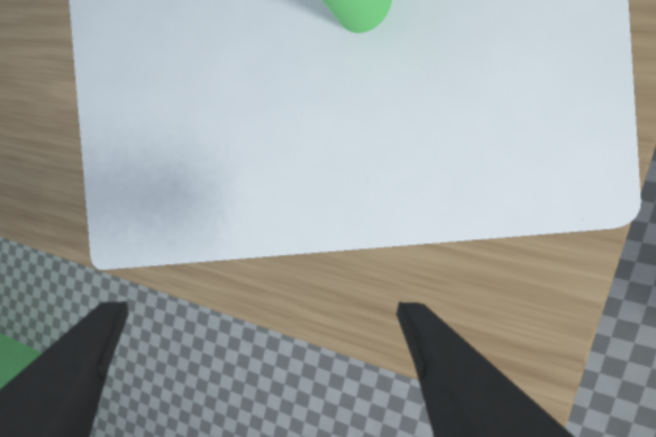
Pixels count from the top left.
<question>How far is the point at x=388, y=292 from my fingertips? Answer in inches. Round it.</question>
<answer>Around 7 inches, I'd say.</answer>
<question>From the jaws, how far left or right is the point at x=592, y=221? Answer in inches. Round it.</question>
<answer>7 inches to the right, roughly.</answer>
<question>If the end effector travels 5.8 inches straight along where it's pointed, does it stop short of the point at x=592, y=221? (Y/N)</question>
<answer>N</answer>
